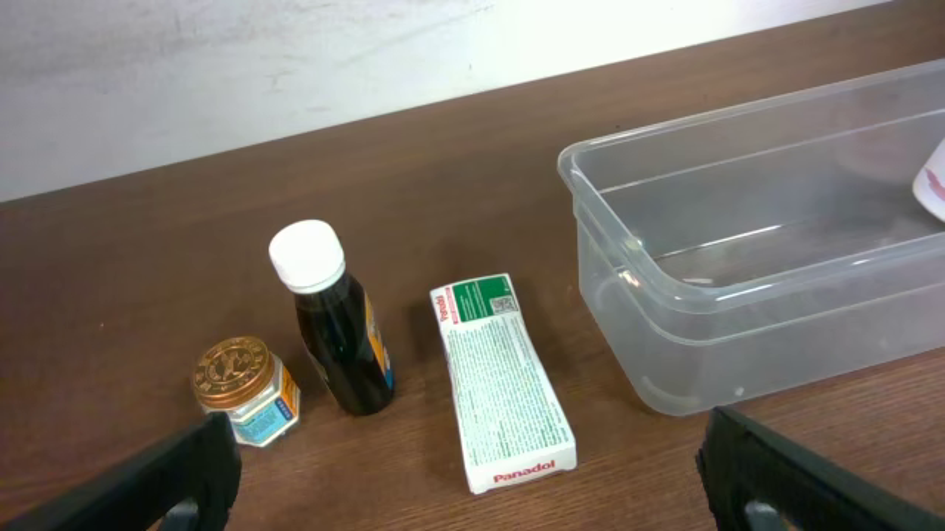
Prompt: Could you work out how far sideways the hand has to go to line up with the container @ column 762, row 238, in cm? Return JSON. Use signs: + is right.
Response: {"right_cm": 20.4}

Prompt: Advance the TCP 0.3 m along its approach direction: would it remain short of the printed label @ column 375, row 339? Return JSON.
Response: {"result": false}

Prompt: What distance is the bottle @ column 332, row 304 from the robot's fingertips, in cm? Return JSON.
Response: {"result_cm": 14.2}

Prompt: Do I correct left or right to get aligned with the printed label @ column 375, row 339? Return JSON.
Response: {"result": "left"}

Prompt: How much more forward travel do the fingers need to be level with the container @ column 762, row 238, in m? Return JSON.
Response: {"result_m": 0.240}

